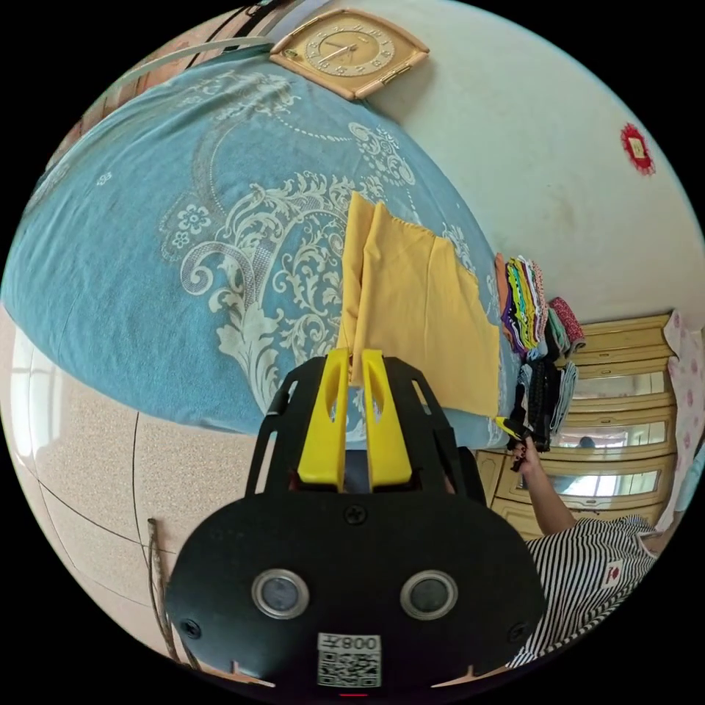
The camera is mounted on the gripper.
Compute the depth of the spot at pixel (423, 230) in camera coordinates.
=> Around 58.6 cm.
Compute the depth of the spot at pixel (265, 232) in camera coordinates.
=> Around 28.9 cm.
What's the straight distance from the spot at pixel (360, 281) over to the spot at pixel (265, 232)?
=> Around 20.0 cm.
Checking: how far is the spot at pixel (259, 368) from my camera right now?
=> Around 27.5 cm.
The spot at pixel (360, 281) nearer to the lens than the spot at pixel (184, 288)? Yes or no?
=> No.
